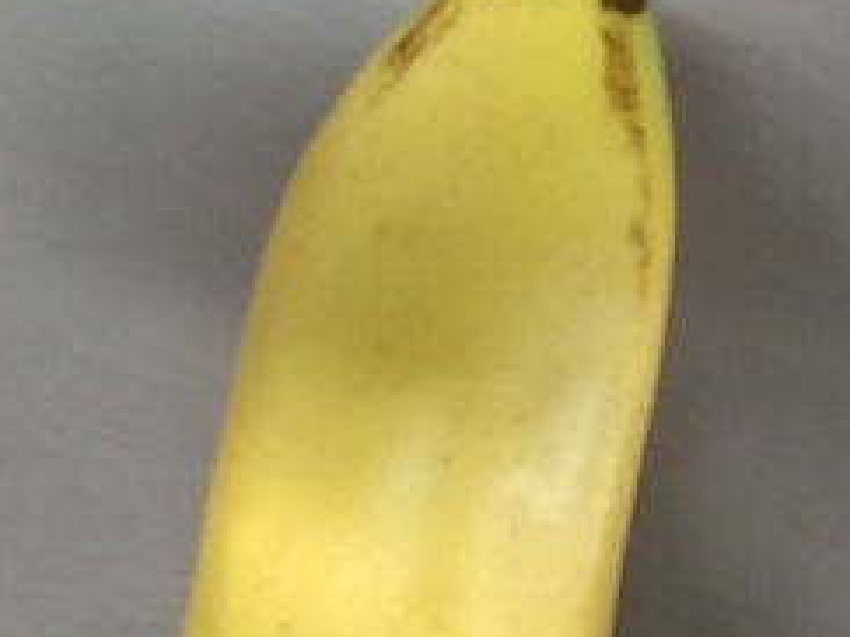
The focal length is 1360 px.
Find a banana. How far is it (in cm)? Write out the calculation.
Location: (431, 453)
Edges: (203, 535), (618, 571)
Apparent span = sqrt((618 - 203)^2 + (571 - 535)^2) = 417 px
True span ≈ 3.3 cm
Distance = focal length * true span / apparent span = 1360 * 3.3 / 417 = 10.8 cm
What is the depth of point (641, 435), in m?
0.11
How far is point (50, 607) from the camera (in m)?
0.18
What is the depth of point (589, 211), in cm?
10.7
